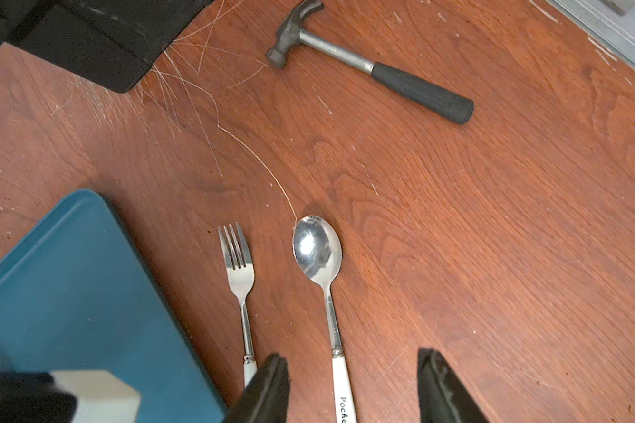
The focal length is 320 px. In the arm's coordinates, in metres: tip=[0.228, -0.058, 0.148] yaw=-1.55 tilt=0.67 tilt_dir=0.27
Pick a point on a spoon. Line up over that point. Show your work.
Spoon: pixel (315, 241)
Spot straight below the gripper: (397, 305)
Offset right in the image: about -0.057 m
Offset up in the image: about 0.042 m
Image right, in the arm's axes = (cos(yaw), sin(yaw)) = (cos(-1.55), sin(-1.55)) = (0.021, -1.000)
Image up, in the arm's axes = (-sin(yaw), cos(yaw)) = (1.000, 0.021)
Move = offset right * image right + offset up * image up = -0.057 * (0.021, -1.000) + 0.042 * (1.000, 0.021) = (0.041, 0.058) m
New position = tip + move = (0.228, -0.058) + (0.041, 0.058) = (0.269, 0.000) m
Length of the move = sqrt(0.041^2 + 0.058^2) = 0.071 m
Lined up to begin with (within 0.02 m)? 0.071 >= 0.02, so no
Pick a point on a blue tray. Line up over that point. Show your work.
Blue tray: pixel (68, 307)
Spot straight below the gripper: (397, 305)
Offset right in the image: about -0.288 m
Offset up in the image: about -0.013 m
Image right, in the arm's axes = (cos(yaw), sin(yaw)) = (cos(-1.55), sin(-1.55)) = (0.021, -1.000)
Image up, in the arm's axes = (-sin(yaw), cos(yaw)) = (1.000, 0.021)
Move = offset right * image right + offset up * image up = -0.288 * (0.021, -1.000) + (-0.013) * (1.000, 0.021) = (-0.019, 0.288) m
New position = tip + move = (0.228, -0.058) + (-0.019, 0.288) = (0.209, 0.230) m
Length of the move = sqrt((-0.019)^2 + 0.288^2) = 0.289 m
Lined up to begin with (within 0.02 m)? 0.289 >= 0.02, so no
